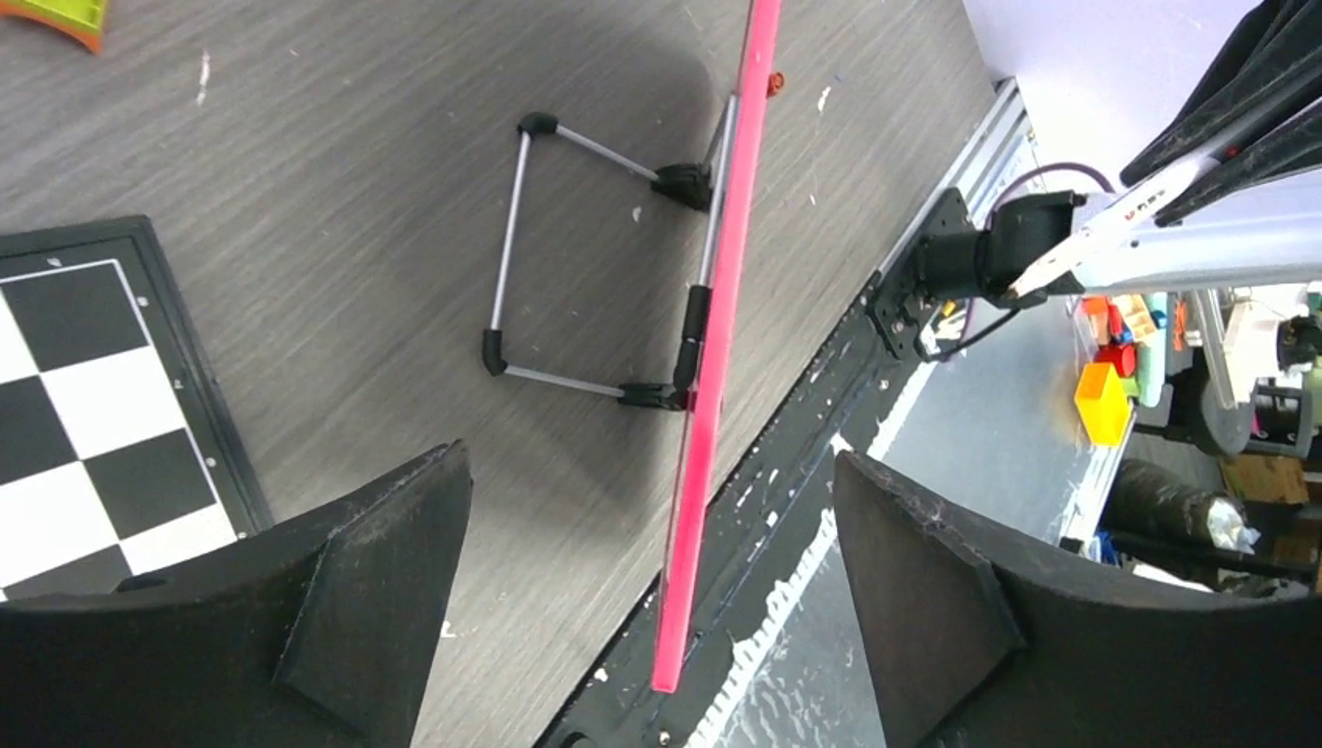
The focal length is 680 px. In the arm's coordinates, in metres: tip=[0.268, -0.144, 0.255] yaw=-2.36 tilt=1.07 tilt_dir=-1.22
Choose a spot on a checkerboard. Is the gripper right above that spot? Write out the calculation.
Checkerboard: pixel (125, 494)
Where the gripper would land: (364, 429)
Error right in the image: about -0.095 m
Error up in the image: about -0.024 m
Image right, in the arm's axes = (cos(yaw), sin(yaw)) = (cos(-2.36), sin(-2.36)) = (-0.710, -0.704)
Image up, in the arm's axes = (-sin(yaw), cos(yaw)) = (0.704, -0.710)
Move = error right * image right + error up * image up = -0.095 * (-0.710, -0.704) + (-0.024) * (0.704, -0.710) = (0.051, 0.084) m
Target = tip + move = (0.268, -0.144) + (0.051, 0.084) = (0.319, -0.060) m
Distance to move = sqrt(0.051^2 + 0.084^2) = 0.098 m
Lined up (within 0.02 m)? 0.098 >= 0.02, so no
